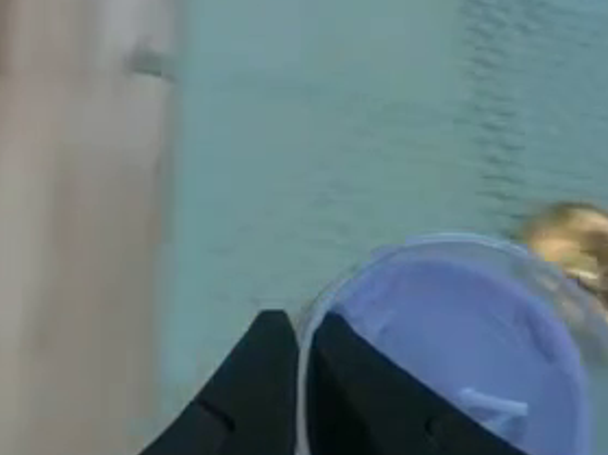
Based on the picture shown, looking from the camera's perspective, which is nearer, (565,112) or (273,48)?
(273,48)

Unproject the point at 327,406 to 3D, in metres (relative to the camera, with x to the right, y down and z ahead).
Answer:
(0.003, 0.021, 0.083)

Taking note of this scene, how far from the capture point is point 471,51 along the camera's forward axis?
12.24 inches

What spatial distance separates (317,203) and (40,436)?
192 mm

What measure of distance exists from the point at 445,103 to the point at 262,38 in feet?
0.26

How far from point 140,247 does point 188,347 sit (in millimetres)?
179

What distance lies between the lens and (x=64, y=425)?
0.34 metres

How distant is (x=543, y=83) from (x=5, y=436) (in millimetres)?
299

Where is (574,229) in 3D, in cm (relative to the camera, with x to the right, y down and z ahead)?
(10.6, 0.1, 29.4)

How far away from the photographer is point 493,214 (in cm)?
28.0

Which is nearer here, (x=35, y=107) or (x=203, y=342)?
(x=203, y=342)

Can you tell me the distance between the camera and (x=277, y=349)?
0.09 metres

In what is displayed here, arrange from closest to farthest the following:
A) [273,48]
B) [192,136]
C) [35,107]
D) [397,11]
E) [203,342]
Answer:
[203,342]
[192,136]
[273,48]
[397,11]
[35,107]

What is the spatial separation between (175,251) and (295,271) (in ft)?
0.14

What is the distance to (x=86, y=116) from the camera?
1.301 ft

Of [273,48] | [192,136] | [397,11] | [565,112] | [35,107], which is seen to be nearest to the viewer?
[192,136]

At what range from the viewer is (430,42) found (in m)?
0.30

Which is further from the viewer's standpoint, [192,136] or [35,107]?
[35,107]

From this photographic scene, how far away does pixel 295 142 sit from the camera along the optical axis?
0.25 m

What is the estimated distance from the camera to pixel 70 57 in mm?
404

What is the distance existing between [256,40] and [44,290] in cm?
18.2

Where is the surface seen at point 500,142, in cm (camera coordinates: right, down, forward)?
(7.8, -3.4, 29.4)

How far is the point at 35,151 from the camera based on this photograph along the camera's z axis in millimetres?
379
